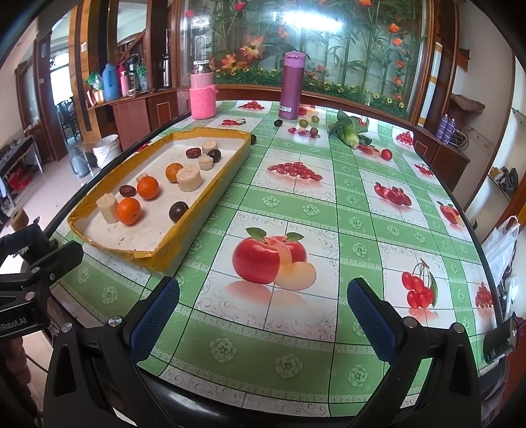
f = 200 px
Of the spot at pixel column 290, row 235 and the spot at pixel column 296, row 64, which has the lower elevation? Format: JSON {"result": "spot at pixel column 290, row 235"}
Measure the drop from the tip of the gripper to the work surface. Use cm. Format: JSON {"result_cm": 6.4}
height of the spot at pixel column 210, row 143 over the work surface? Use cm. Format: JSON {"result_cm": 1.7}
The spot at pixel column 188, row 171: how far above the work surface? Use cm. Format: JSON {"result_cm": 2.8}
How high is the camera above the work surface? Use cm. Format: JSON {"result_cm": 18.1}
